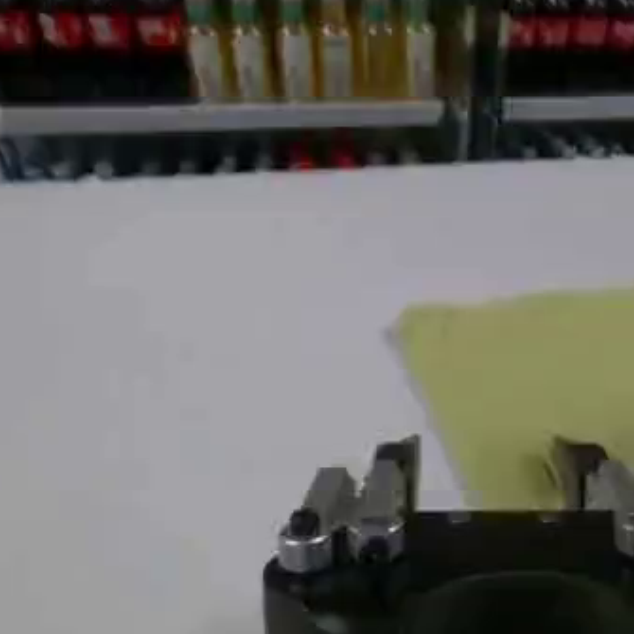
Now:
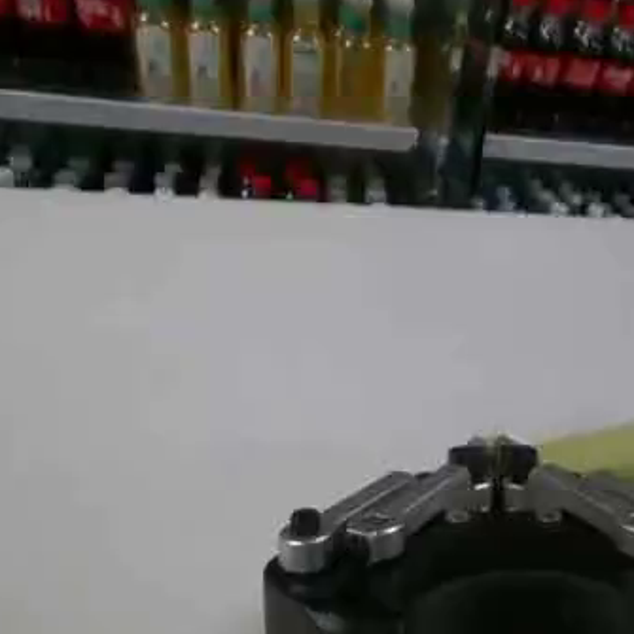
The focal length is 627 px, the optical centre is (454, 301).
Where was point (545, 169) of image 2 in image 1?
[567, 127]
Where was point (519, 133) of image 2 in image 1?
[537, 95]
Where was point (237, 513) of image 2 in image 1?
[314, 371]
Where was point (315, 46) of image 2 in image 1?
[343, 37]
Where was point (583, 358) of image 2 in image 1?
[574, 265]
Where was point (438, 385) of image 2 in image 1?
[455, 289]
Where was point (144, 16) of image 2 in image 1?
[194, 29]
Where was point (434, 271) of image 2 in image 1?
[453, 212]
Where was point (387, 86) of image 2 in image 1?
[410, 65]
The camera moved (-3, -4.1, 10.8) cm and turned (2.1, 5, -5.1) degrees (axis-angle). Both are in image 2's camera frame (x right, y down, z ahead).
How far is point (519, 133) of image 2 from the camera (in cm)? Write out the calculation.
Same point in image 1: (537, 95)
Lens distortion: small
Corrected for the turn = (537, 95) rotated by (-2.1, -5, 5.1) degrees = (498, 127)
Shift in x = 498 - 519 = -21 px
Pixels from centre = 498 - 454 = 44 px
Depth = (focal length * move right - pixels from centre * move ahead) / shift = (627 * (-3) - 44 * 10.8) / (-21) = (-1881 - 475.2) / (-21) = -2356.2 / (-21) = 112.2 cm
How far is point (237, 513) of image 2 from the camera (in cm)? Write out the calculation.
Same point in image 1: (314, 371)
Lens distortion: small
Corrected for the turn = (314, 371) rotated by (-2.1, -5, 5.1) degrees = (248, 381)
Shift in y = 381 - 513 = -132 px
Pixels from centre = 381 - 301 = 80 px
Depth = (focal length * move down - pixels from centre * move ahead) / shift = (627 * (-4.1) - 80 * 10.8) / (-132) = (-2570.7 - 864) / (-132) = -3434.7 / (-132) = 26.0 cm
